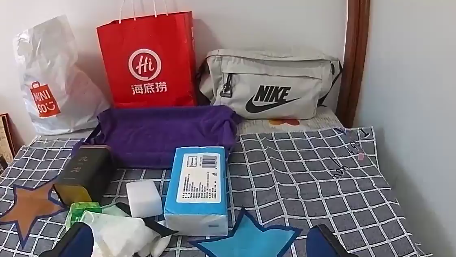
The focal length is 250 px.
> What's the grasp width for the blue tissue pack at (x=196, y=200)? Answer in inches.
3.5 in.
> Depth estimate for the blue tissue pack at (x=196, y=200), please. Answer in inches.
14.1 in.
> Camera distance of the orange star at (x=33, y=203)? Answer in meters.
0.435 m.
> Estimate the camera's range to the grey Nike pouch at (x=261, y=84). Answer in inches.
23.5 in.
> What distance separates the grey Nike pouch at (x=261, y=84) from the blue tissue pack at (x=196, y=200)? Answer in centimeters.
37.2 cm.
